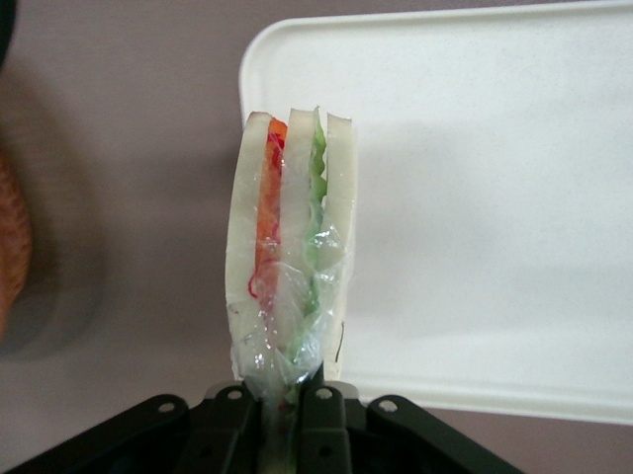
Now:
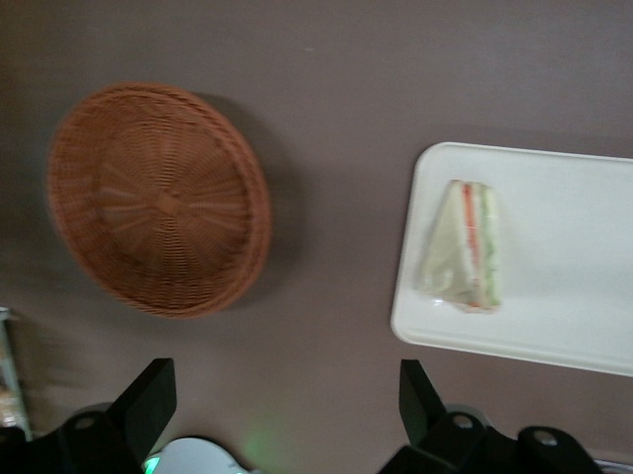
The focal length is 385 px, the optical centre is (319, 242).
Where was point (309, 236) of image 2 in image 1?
[110, 236]
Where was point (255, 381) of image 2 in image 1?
hidden
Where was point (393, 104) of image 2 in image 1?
out of view
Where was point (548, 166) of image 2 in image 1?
[492, 48]
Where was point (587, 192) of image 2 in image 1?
[578, 92]
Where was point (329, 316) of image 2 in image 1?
[179, 359]
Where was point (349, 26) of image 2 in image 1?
out of view
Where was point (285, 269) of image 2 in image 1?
[92, 292]
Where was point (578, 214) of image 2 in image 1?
[563, 141]
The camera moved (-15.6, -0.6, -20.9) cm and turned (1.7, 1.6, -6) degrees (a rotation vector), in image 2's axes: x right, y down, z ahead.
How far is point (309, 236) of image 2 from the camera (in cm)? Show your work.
Same point in image 1: (110, 236)
Lens distortion: small
Corrected for the turn = (110, 236) rotated by (-1.7, -1.6, 6) degrees = (97, 225)
Disparity in x = 97 - 309 = -212 px
Pixels from centre = 97 - 319 = -222 px
Depth = (focal length * move right - pixels from centre * move ahead) / disparity = (385 * (-15.6) - (-222) * (-20.9)) / (-212) = (-6006 - 4639.8) / (-212) = -10645.8 / (-212) = 50.2 cm
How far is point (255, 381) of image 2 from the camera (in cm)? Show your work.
Same point in image 1: hidden, so can't triangulate
Depth by eye ~ 59.5 cm
